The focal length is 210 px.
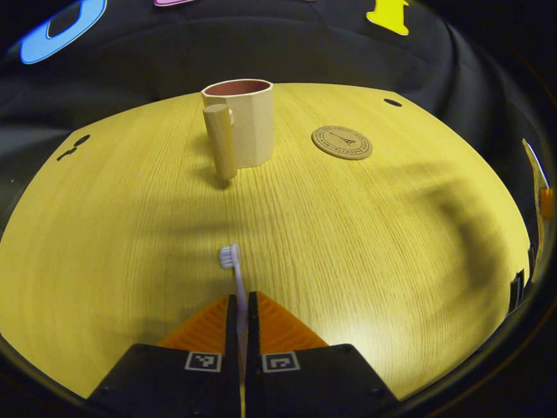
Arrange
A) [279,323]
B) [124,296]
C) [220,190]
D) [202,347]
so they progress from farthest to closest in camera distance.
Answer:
[220,190]
[124,296]
[279,323]
[202,347]

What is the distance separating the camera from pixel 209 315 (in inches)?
4.02

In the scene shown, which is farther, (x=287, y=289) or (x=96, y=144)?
(x=96, y=144)

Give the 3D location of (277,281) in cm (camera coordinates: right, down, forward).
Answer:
(0.1, 6.3, 15.0)

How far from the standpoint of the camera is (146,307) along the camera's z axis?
0.405 feet

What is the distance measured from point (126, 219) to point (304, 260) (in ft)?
0.615

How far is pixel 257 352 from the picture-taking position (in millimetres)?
69

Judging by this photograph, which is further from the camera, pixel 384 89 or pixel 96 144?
pixel 384 89

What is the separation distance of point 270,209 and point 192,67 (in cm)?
46.1

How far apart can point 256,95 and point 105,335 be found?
0.285m

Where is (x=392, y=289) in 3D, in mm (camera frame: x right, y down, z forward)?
(103, 77, 146)

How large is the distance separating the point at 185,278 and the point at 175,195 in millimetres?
104

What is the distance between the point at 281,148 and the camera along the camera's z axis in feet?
0.848

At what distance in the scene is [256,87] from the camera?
0.198 meters

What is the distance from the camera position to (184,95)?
0.419 metres

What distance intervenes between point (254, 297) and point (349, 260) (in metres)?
0.087

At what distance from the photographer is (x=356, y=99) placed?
41.9 centimetres

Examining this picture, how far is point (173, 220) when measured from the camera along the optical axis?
0.590ft

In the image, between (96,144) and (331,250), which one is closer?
(331,250)

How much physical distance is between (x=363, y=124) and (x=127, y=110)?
580 millimetres

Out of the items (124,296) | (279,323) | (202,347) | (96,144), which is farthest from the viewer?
(96,144)

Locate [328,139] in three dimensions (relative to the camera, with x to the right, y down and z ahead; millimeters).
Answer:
(76, -113, 277)

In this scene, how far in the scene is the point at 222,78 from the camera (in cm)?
41.0
